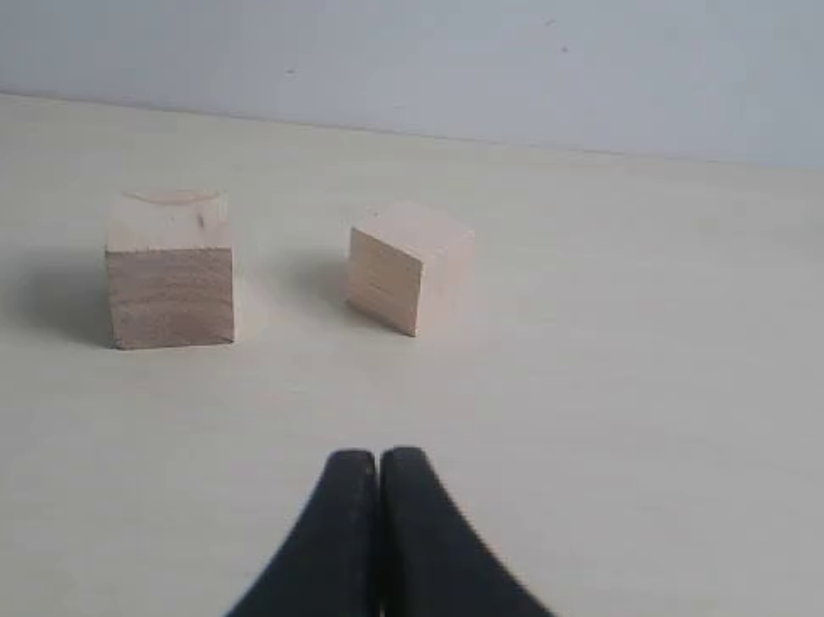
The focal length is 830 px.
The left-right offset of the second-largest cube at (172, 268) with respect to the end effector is 9 cm to the left.
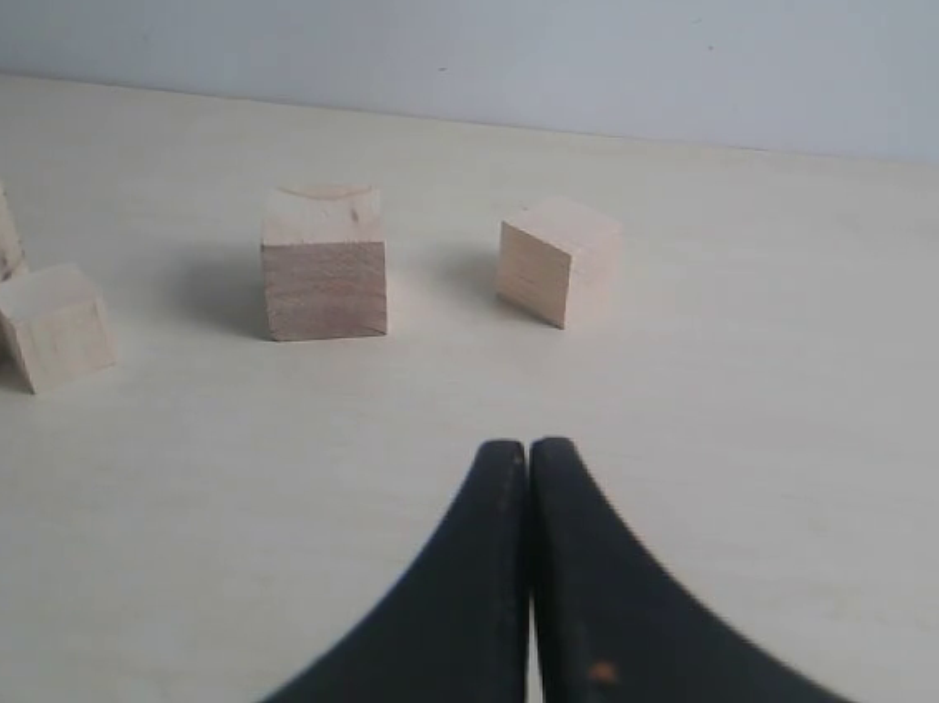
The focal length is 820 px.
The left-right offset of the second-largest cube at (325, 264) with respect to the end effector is 9 cm to the left.
